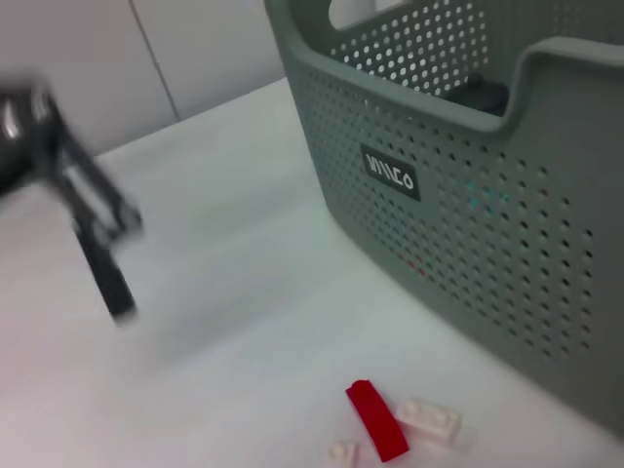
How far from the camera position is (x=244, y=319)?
424mm

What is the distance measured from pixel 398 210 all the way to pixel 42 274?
1.195 ft

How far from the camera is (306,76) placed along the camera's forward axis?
38.8 cm

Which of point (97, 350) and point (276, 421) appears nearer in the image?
point (276, 421)

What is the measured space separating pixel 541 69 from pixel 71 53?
644 millimetres

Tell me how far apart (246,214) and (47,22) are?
0.358m

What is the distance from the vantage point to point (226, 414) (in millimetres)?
359

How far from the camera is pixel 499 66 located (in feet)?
1.775

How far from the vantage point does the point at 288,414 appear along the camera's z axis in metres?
0.346

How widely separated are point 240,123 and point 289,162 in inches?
5.73

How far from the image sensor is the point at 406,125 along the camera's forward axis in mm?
294

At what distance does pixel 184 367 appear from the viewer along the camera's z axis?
15.79 inches

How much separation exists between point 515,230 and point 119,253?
38.8 centimetres

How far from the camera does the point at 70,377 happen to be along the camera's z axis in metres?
0.422

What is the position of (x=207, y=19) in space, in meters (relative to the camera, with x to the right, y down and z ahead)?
(-0.142, -0.278, 0.763)

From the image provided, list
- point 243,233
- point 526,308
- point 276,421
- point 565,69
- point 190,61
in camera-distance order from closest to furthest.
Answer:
point 565,69
point 526,308
point 276,421
point 243,233
point 190,61

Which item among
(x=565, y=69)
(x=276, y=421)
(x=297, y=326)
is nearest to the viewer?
(x=565, y=69)

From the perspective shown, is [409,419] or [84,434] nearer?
[409,419]

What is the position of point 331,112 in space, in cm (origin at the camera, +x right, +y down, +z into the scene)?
(0.8, -7.8, 37.3)

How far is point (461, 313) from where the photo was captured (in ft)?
1.117

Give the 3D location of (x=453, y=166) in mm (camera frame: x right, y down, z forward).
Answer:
(63, -32, 273)

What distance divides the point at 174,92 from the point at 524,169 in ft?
2.073

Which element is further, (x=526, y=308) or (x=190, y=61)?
(x=190, y=61)
